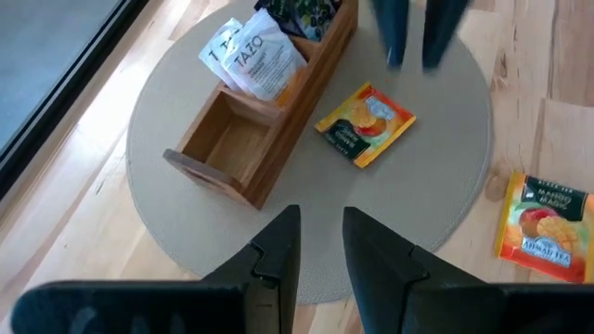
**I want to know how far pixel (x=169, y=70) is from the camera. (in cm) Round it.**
37 cm

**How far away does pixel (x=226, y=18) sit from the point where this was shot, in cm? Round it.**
39 cm

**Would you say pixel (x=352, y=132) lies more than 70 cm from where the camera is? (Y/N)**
N

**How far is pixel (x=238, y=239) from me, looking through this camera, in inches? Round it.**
11 in

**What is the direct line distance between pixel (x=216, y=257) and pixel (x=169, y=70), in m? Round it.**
0.24 m

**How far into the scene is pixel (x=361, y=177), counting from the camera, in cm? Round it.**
28 cm

